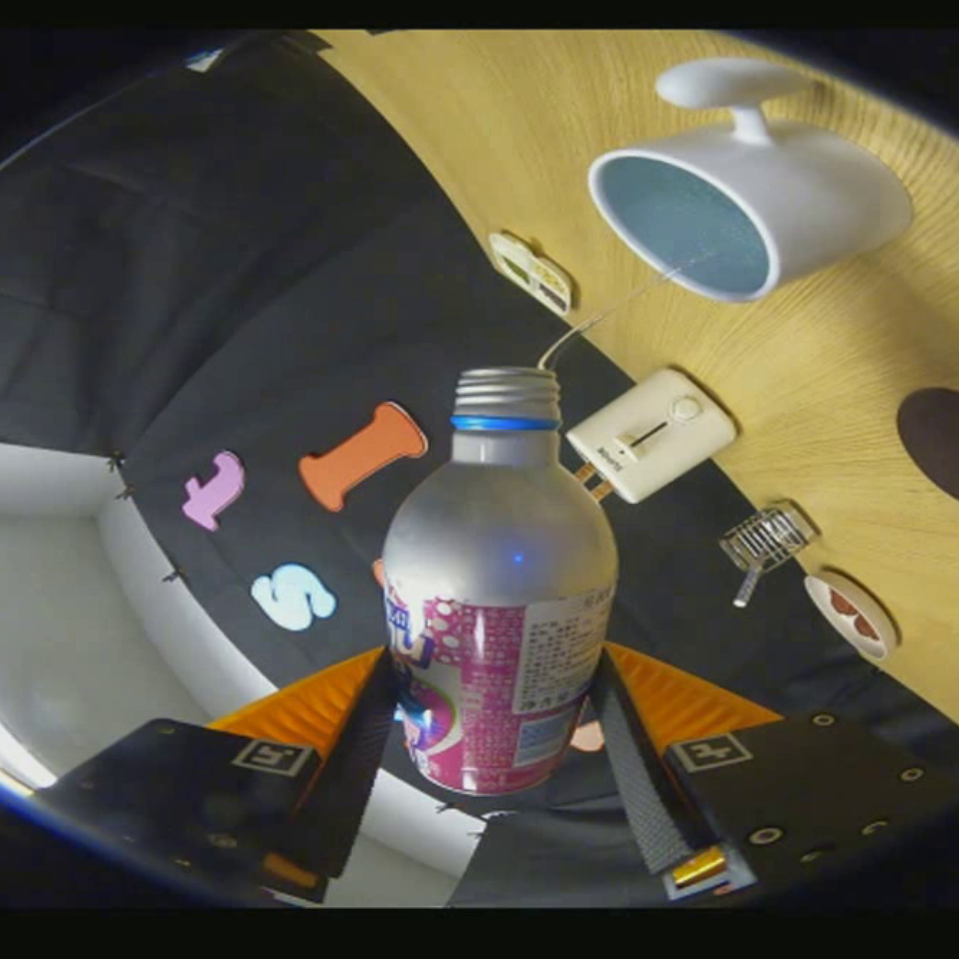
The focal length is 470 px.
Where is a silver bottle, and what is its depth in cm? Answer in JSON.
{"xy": [501, 560], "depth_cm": 10.1}
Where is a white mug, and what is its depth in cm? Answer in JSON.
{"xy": [750, 201], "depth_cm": 7.3}
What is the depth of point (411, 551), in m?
0.109
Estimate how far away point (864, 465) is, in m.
0.250
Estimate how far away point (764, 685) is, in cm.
81.8
